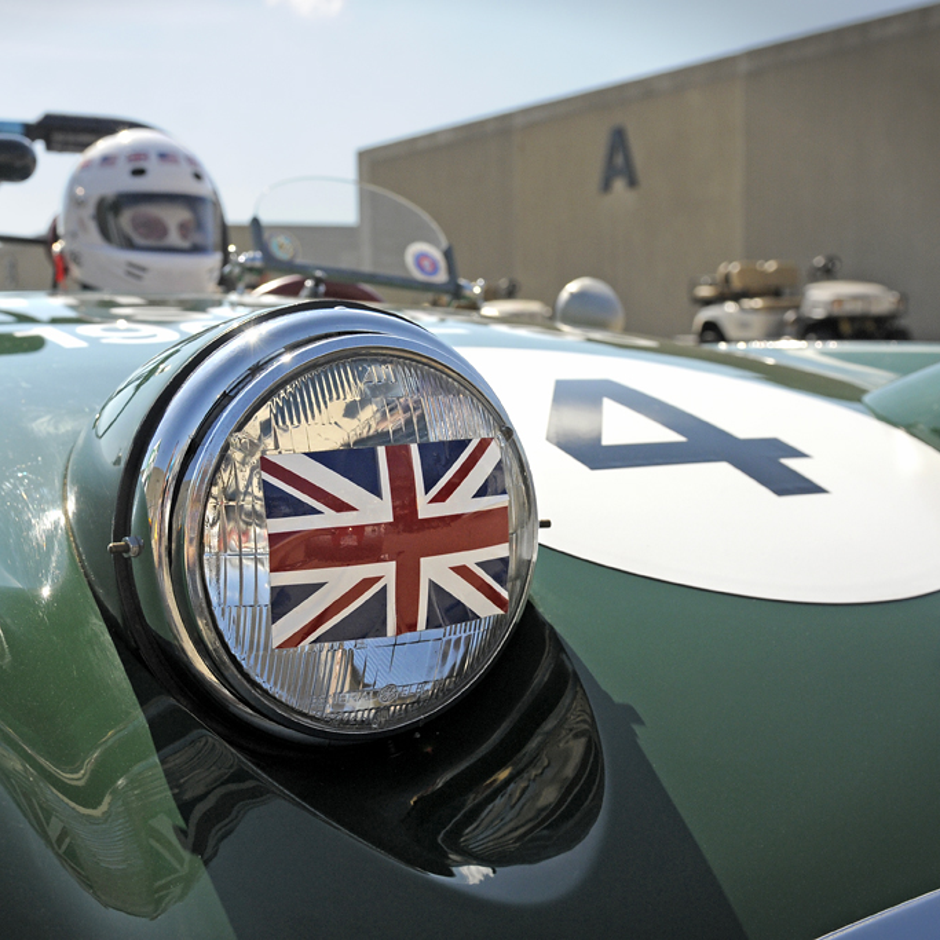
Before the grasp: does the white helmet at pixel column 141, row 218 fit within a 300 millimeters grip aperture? Yes
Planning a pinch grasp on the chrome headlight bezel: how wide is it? Approx. 207 millimeters
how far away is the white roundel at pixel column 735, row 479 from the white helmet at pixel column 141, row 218 Approx. 1124 millimeters
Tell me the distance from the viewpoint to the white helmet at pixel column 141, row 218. Approx. 1997 millimeters
